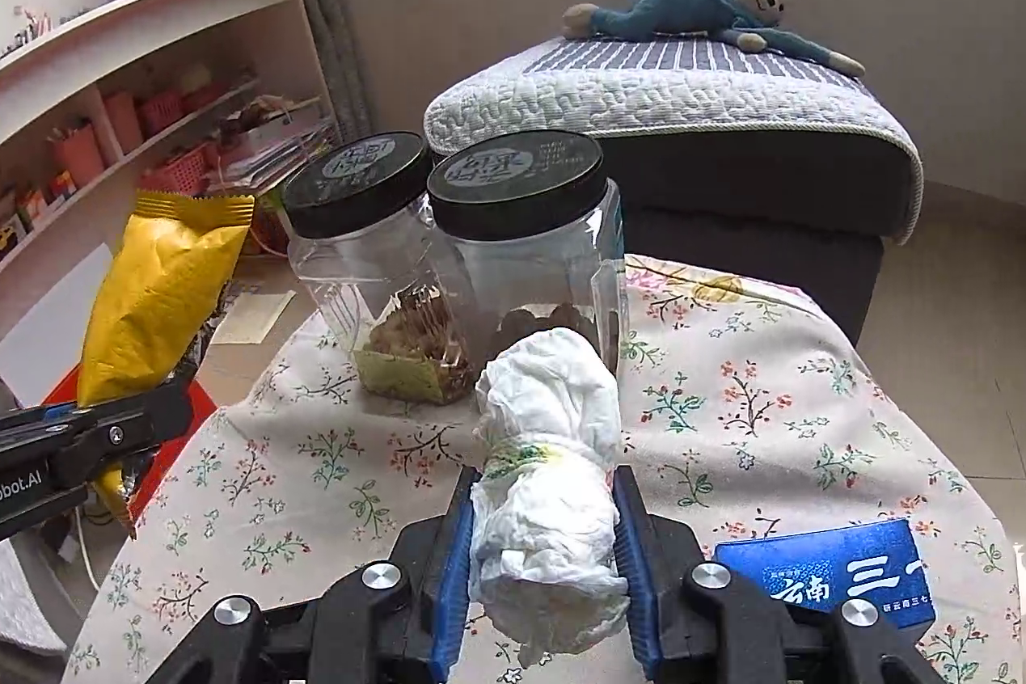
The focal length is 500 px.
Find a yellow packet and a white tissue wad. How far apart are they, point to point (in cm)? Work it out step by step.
Yellow packet: at (178, 254), depth ≈ 12.5 cm
White tissue wad: at (542, 575), depth ≈ 8.3 cm
Gap across the image ≈ 13.8 cm
Depth gap = 12.5 - 8.3 = 4.2 cm
Straight-line distance = sqrt(gap across the image^2 + depth gap^2) = sqrt(13.8^2 + 4.2^2) = 14.4 cm
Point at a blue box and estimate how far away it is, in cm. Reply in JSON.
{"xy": [874, 560], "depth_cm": 17.6}
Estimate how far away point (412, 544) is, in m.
0.091
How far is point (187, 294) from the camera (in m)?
0.127
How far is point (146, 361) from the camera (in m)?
0.122
